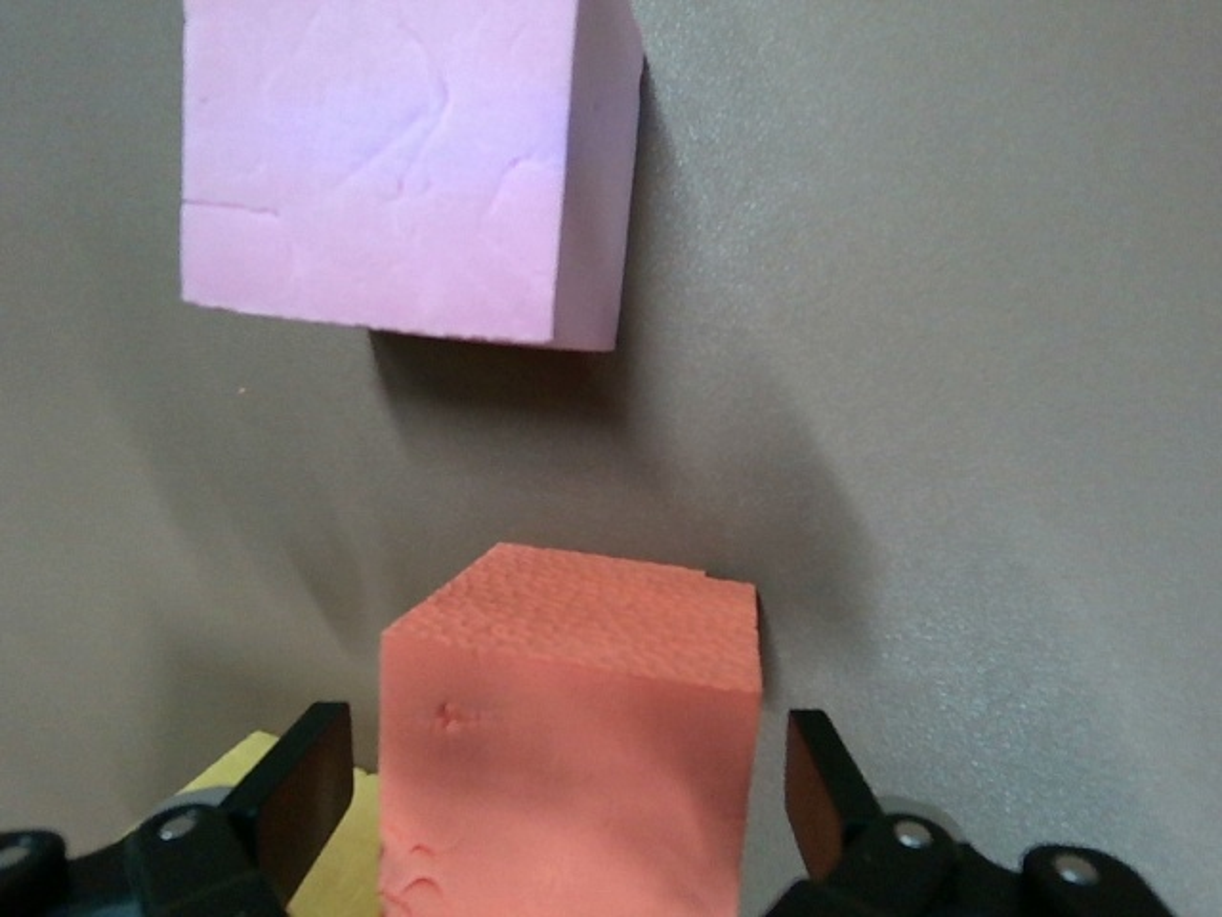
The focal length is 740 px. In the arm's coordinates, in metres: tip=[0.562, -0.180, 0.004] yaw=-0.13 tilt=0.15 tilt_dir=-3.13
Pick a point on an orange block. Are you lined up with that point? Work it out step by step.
Orange block: pixel (562, 736)
Going straight down, the gripper lands at: (570, 746)
Offset right in the picture ≈ 0.010 m
Offset up in the picture ≈ 0.027 m
Picture right, in the arm's axes = (cos(yaw), sin(yaw)) = (cos(-0.13), sin(-0.13)) = (0.992, -0.130)
Picture up, in the arm's axes = (-sin(yaw), cos(yaw)) = (0.130, 0.992)
Move = offset right × picture right + offset up × picture up = 0.010 × (0.992, -0.130) + 0.027 × (0.130, 0.992) = (0.013, 0.025) m
Goal = tip + move = (0.562, -0.180) + (0.013, 0.025) = (0.575, -0.155) m
Distance to move = √(0.013² + 0.025²) = 0.028 m
Lined up (within 0.02 m)? 0.028 ≥ 0.02, so no
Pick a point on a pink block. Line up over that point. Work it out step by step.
Pink block: pixel (392, 161)
Going straight down, the gripper lands at: (570, 746)
Offset right in the picture ≈ -0.013 m
Offset up in the picture ≈ 0.112 m
Picture right, in the arm's axes = (cos(yaw), sin(yaw)) = (cos(-0.13), sin(-0.13)) = (0.992, -0.130)
Picture up, in the arm's axes = (-sin(yaw), cos(yaw)) = (0.130, 0.992)
Move = offset right × picture right + offset up × picture up = -0.013 × (0.992, -0.130) + 0.112 × (0.130, 0.992) = (0.002, 0.113) m
Goal = tip + move = (0.562, -0.180) + (0.002, 0.113) = (0.564, -0.067) m
Distance to move = √(0.002² + 0.113²) = 0.113 m
Already lined up (within 0.02 m)? 0.113 ≥ 0.02, so no
